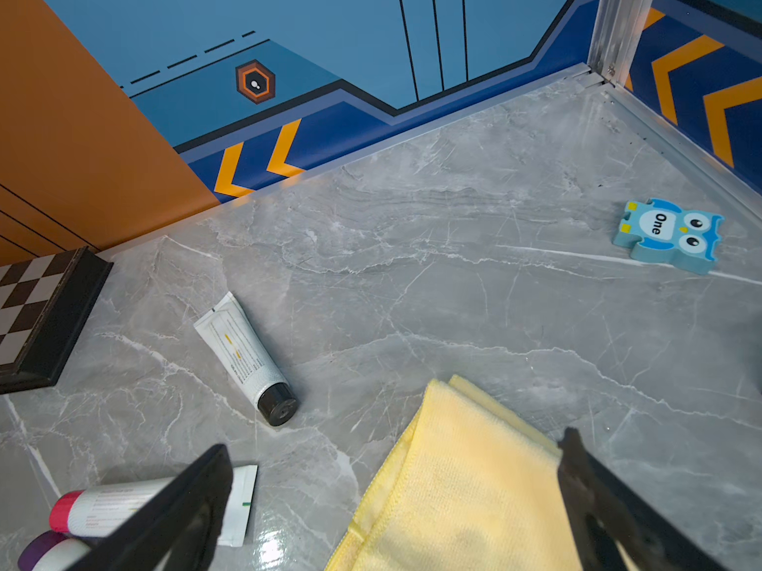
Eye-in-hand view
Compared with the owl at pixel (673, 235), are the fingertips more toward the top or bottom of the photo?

bottom

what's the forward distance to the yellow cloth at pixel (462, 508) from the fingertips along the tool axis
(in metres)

approx. 0.069 metres

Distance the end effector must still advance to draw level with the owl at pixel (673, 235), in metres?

approx. 0.202 metres

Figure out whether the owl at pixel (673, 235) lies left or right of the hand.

right

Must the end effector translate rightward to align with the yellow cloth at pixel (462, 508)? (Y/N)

Y

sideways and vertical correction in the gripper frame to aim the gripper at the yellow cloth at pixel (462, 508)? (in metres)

right by 0.044 metres; down by 0.140 metres

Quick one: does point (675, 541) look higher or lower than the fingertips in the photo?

lower

